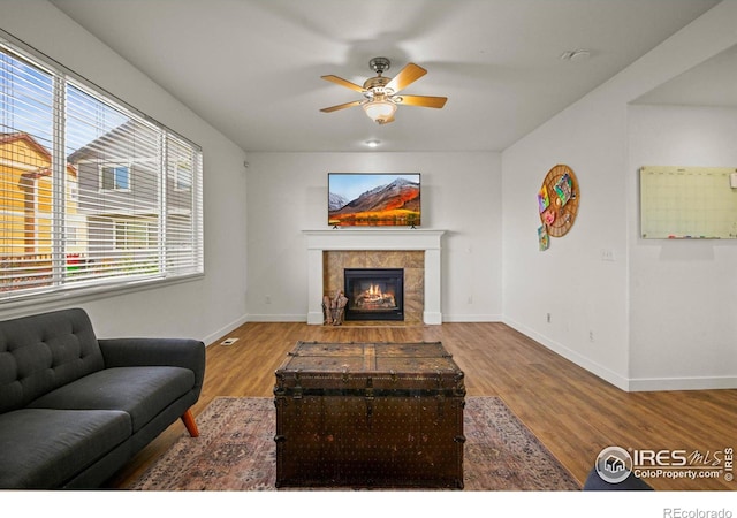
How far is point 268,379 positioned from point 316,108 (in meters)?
2.76

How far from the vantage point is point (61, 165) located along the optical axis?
2.32 m

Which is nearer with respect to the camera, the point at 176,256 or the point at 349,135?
the point at 176,256

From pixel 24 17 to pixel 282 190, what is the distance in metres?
3.68

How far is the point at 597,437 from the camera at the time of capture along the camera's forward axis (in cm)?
222

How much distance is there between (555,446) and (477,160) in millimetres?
4489

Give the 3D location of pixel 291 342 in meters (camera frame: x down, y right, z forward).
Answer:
(1.03, -0.94, 4.49)

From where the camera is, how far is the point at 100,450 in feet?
4.77

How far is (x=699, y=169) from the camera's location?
3.01 m

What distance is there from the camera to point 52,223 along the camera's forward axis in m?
2.26

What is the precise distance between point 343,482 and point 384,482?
188mm

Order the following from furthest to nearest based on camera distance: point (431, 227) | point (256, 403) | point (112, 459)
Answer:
point (431, 227), point (256, 403), point (112, 459)

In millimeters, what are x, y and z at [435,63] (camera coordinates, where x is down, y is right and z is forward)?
(-1575, 544, 2938)

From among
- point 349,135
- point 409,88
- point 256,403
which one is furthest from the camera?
point 349,135

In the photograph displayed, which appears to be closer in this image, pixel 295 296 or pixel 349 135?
pixel 349 135

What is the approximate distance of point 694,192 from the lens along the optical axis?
9.86 ft

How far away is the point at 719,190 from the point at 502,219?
111 inches

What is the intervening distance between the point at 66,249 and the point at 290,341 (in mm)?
2634

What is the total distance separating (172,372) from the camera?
204cm

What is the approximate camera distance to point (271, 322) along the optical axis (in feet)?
18.4

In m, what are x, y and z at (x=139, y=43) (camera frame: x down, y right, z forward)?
(-1.56, -1.65, 2.63)

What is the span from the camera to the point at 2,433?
1.37 m

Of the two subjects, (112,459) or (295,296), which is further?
(295,296)
